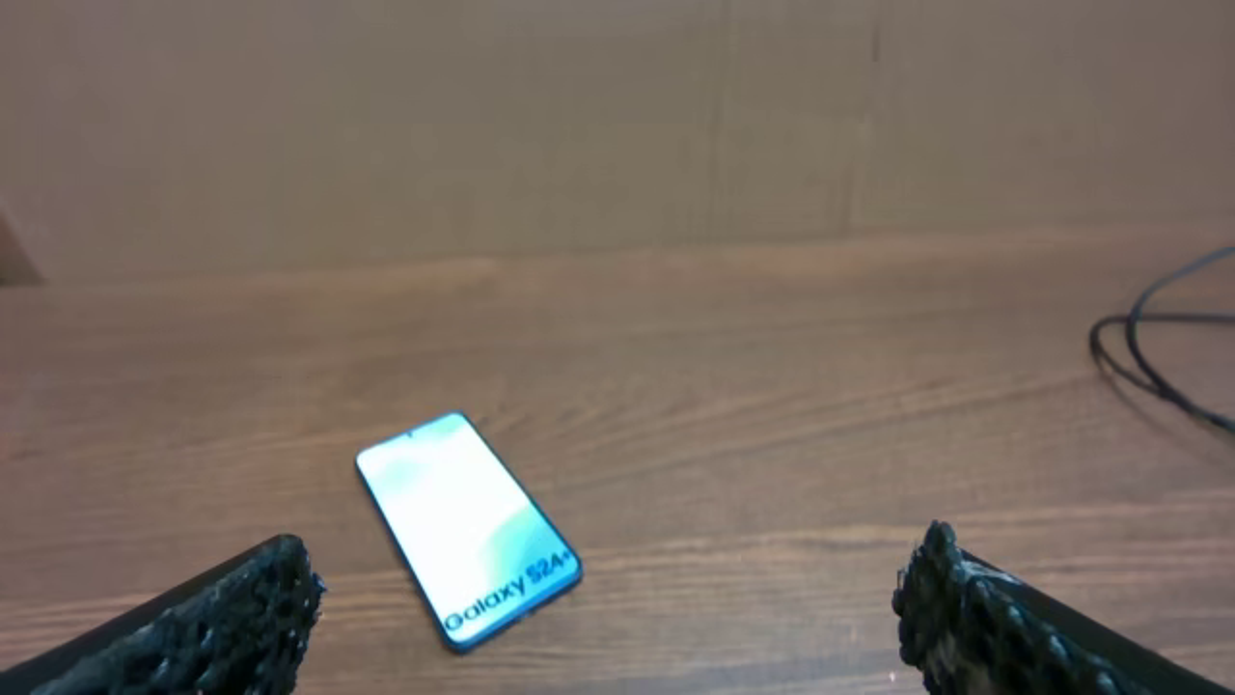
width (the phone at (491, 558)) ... 0.07 m
